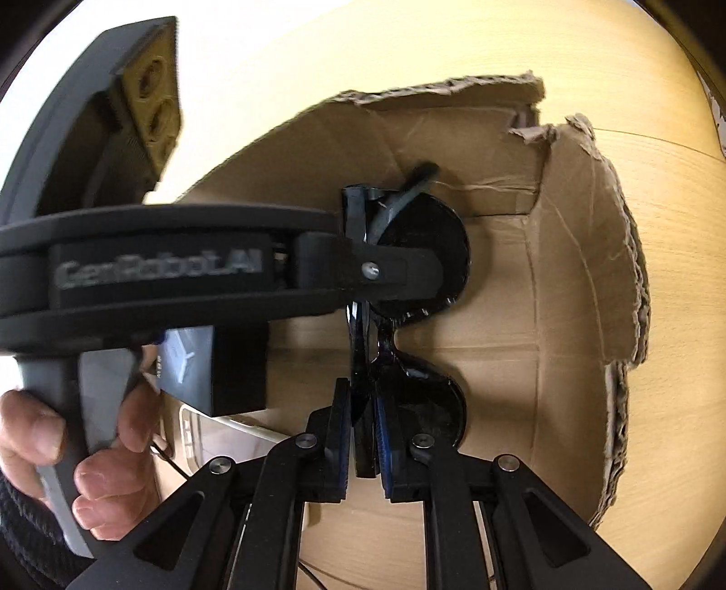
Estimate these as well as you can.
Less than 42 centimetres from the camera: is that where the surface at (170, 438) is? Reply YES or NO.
YES

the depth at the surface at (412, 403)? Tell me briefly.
11.9 centimetres, roughly.

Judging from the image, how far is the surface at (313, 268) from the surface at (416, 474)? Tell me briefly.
~6.2 centimetres

